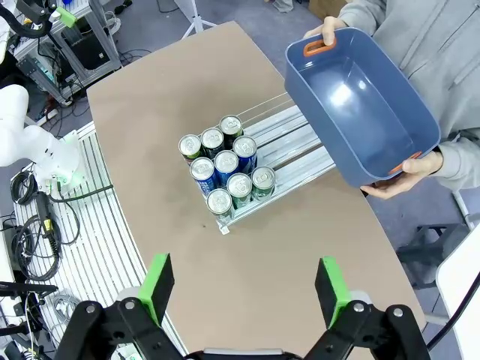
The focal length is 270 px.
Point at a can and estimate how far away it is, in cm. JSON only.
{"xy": [238, 184], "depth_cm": 55.1}
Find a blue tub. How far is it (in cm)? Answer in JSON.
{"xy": [372, 121], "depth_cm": 46.8}
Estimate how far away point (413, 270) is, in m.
1.418
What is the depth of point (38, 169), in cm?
76.3
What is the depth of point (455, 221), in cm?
147.4
